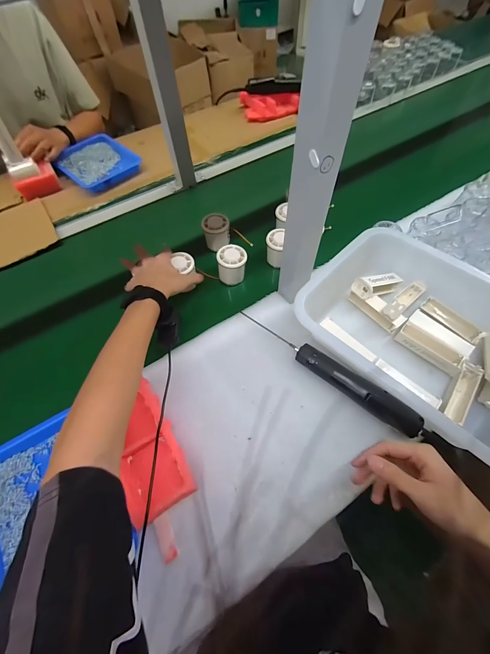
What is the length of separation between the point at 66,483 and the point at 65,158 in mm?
870

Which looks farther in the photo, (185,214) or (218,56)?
(218,56)

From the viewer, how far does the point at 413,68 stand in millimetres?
898

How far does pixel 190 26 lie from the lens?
2.040 meters

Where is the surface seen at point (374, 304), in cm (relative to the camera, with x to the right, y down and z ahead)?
(23.0, -3.9, 49.3)

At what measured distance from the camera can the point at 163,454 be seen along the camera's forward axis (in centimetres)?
37.0

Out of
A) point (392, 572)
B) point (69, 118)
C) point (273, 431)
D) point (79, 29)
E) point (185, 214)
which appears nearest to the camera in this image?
point (273, 431)

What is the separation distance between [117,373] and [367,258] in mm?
459

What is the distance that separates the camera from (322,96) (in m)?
0.261

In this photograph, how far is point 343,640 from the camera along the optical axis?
397 millimetres

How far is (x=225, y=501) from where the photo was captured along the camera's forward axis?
14.47 inches

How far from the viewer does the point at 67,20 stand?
1695 millimetres

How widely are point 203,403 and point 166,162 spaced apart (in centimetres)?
67.0

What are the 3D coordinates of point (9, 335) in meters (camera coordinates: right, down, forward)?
(-0.436, 0.017, 0.515)

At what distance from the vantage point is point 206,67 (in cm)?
173.1

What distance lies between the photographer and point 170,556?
33.5 centimetres

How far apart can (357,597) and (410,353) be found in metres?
0.400

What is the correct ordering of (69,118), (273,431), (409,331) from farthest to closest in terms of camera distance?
1. (69,118)
2. (409,331)
3. (273,431)

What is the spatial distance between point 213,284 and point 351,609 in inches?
23.35

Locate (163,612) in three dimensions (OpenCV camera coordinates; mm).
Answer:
(-89, 310, 296)

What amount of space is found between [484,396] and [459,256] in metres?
0.251

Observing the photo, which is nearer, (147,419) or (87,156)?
(147,419)
